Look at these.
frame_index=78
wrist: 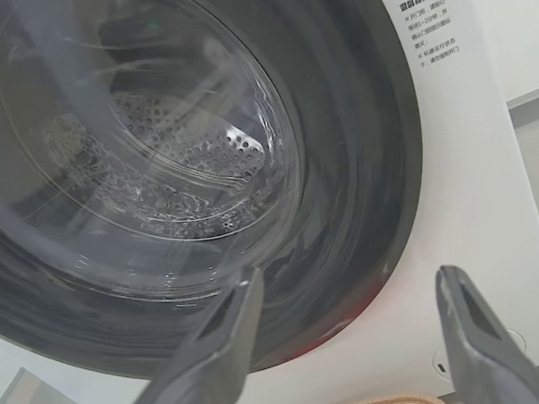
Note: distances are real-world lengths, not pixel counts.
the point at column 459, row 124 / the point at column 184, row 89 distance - 234 mm.
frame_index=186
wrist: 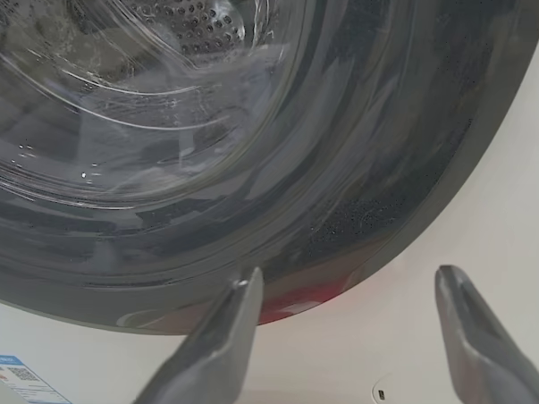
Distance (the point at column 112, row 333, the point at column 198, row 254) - 146 mm.
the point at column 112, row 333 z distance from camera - 392 mm.
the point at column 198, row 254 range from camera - 302 mm.
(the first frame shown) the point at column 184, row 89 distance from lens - 416 mm.
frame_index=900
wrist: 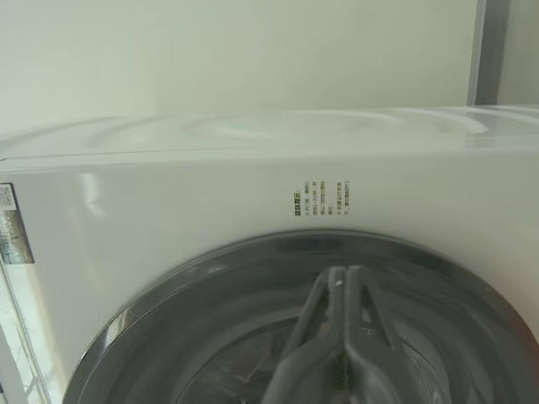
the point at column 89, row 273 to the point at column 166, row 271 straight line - 62 mm.
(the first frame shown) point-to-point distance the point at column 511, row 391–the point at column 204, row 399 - 54 mm.
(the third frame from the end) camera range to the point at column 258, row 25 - 337 mm.
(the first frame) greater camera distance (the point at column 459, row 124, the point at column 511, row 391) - The point at column 459, row 124.
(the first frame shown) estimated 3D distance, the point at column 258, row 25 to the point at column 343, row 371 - 372 mm.
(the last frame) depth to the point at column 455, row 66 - 881 mm.
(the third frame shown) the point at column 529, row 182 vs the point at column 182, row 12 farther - The point at column 182, row 12.
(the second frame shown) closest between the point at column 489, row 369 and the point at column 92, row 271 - The point at column 489, row 369.
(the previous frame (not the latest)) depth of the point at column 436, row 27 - 189 mm.
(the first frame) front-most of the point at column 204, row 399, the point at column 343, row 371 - The point at column 204, row 399.
